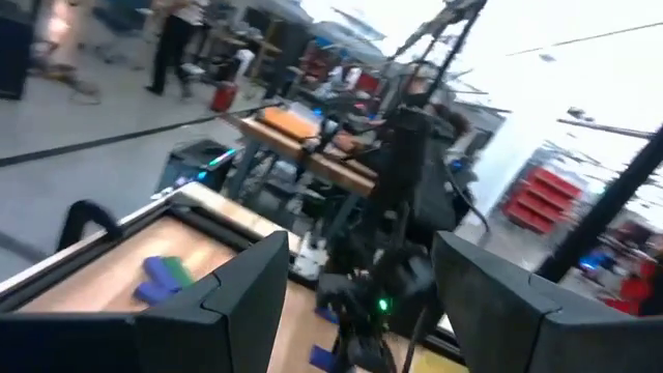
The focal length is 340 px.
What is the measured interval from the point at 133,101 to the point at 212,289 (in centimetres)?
406.2

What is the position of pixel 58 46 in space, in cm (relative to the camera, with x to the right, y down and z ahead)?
(-291.7, -151.8, 352.1)

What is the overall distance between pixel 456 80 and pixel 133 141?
3.99 metres

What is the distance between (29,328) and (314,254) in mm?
747

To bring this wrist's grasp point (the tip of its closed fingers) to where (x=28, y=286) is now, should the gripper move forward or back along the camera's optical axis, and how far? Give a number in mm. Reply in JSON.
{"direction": "forward", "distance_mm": 295}

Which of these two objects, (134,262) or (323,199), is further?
(323,199)

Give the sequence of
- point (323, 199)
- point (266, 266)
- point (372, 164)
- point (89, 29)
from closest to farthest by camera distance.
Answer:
point (266, 266)
point (372, 164)
point (323, 199)
point (89, 29)

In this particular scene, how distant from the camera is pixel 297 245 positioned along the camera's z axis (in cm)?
80.1

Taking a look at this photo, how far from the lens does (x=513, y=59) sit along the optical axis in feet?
14.36

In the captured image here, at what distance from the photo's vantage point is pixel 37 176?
1.84 m

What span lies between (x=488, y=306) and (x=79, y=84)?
4.05 m

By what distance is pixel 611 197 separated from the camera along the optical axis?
57.9cm

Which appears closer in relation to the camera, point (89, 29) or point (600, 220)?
point (600, 220)

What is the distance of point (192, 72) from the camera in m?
4.93

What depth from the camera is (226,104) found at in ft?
14.40

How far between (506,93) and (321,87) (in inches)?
115.17

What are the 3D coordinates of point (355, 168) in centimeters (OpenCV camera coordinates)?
(12.1, -11.3, 182.5)

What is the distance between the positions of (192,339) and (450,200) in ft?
1.46

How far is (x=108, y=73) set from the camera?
3.79 m

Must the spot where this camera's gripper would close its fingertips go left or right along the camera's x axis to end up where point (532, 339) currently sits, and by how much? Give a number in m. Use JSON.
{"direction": "right", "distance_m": 0.027}

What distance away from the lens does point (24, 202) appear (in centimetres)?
163.8

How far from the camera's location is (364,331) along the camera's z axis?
0.41 meters

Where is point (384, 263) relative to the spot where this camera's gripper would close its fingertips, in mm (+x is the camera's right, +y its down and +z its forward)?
(57, 78, 329)

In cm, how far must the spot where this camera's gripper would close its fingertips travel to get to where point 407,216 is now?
34.1

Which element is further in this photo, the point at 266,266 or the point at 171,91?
the point at 171,91

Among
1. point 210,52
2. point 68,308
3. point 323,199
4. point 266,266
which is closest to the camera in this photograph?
point 266,266

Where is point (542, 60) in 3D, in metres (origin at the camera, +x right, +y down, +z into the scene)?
(2.694, -1.660, 4.288)
